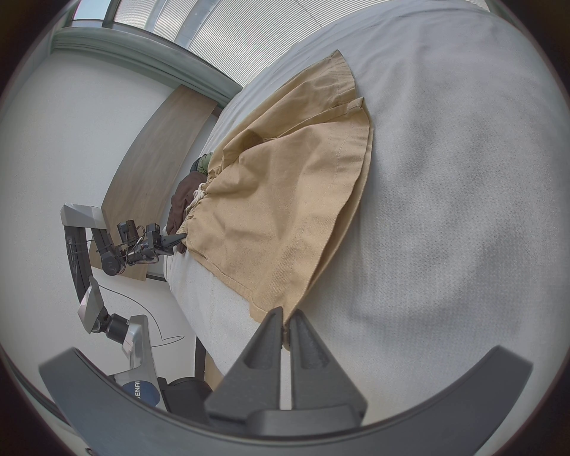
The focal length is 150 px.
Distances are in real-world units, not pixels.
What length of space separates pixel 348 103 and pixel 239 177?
0.192 metres

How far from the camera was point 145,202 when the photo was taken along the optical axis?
73.3cm

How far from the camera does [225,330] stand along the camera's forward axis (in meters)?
0.191

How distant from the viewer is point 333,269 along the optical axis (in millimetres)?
117

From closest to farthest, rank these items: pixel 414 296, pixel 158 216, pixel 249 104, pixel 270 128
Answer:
pixel 414 296
pixel 270 128
pixel 249 104
pixel 158 216

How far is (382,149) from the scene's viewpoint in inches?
4.42

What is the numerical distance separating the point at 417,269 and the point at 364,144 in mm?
107

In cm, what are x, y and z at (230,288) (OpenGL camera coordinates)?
(-8.0, -8.8, -21.0)

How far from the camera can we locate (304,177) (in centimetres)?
12.9

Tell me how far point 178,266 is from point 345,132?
0.631 meters

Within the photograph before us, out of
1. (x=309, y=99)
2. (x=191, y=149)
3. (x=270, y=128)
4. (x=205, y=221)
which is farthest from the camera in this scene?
(x=191, y=149)

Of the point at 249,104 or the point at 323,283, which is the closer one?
the point at 323,283

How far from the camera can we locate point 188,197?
50.0 cm

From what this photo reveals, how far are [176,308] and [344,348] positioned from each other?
1130mm

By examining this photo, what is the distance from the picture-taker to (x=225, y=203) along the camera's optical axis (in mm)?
290

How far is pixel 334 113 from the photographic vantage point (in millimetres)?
147

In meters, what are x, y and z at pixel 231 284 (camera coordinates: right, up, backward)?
(-0.076, -0.080, -0.207)

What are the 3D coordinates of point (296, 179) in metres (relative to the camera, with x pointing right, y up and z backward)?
(0.012, 0.050, -0.151)

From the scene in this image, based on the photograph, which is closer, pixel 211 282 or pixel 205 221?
pixel 211 282

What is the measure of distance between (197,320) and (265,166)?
33.4 cm

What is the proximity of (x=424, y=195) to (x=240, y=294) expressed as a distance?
0.217 meters

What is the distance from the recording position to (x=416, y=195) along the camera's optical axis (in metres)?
0.087

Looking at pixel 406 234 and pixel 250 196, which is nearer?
pixel 406 234
